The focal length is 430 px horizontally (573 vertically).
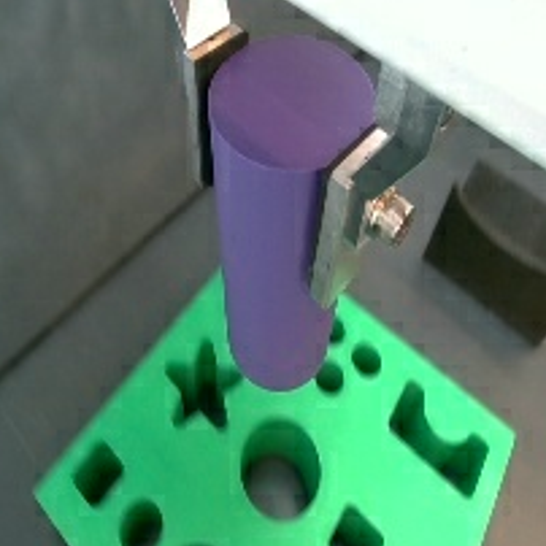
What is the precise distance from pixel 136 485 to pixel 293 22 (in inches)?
17.43

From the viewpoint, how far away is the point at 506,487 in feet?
1.090

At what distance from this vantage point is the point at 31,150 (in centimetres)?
34.6

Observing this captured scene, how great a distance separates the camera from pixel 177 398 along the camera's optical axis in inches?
11.32

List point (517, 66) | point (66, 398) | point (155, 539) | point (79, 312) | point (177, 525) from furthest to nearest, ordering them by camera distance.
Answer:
point (79, 312) → point (66, 398) → point (155, 539) → point (177, 525) → point (517, 66)

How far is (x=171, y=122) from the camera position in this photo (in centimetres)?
43.0

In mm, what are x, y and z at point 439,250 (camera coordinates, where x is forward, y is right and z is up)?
(425, 161, 16)

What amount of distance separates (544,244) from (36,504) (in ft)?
1.619

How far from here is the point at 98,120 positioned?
0.383 m

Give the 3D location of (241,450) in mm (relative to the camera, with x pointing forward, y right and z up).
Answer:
(275, -21, -88)

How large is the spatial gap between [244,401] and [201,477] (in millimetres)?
49

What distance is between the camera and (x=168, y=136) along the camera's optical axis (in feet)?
1.406

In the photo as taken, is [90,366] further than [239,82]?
Yes

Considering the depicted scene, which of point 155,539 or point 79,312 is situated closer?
point 155,539

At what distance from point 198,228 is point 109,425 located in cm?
19.7

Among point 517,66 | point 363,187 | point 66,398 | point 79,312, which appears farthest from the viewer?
point 79,312

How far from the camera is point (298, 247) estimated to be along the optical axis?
5.44 inches

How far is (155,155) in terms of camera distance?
419 millimetres

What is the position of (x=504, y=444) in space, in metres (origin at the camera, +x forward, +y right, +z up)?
(0.296, 0.158, -0.089)

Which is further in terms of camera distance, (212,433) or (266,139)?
(212,433)

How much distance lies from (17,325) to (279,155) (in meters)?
0.312

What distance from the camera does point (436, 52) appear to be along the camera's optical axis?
71 millimetres

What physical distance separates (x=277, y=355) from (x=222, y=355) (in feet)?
0.460
